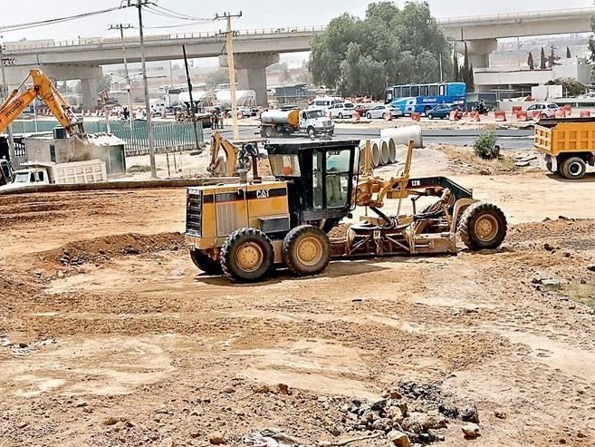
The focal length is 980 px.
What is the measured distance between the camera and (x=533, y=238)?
891 inches

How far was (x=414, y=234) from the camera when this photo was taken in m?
20.0

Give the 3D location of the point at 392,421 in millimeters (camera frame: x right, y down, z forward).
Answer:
(1005, 2091, 10530)

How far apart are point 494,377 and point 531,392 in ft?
1.93

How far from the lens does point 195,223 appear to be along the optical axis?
1824 centimetres

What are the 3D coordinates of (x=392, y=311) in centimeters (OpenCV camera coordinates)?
(150, 139, 1568)

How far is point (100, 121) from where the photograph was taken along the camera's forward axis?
75100 mm

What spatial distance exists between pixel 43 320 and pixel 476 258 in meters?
8.66

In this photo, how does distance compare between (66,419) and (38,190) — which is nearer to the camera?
(66,419)

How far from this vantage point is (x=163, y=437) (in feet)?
31.5

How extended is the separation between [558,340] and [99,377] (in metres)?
6.22

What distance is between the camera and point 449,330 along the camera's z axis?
570 inches

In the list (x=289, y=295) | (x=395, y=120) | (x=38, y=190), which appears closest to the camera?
(x=289, y=295)

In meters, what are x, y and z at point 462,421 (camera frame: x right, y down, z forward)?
(1.77, 2.12, 10.74)

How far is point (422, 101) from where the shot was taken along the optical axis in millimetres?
73947

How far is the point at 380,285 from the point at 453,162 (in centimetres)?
2251

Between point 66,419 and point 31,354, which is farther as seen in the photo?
point 31,354

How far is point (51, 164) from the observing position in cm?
3903

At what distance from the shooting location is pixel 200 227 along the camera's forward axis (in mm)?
17986

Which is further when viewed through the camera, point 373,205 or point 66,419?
point 373,205

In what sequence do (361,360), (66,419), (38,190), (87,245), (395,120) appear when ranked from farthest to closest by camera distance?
(395,120), (38,190), (87,245), (361,360), (66,419)

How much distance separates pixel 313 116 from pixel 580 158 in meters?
30.5

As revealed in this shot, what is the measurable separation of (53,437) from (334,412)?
9.93 feet
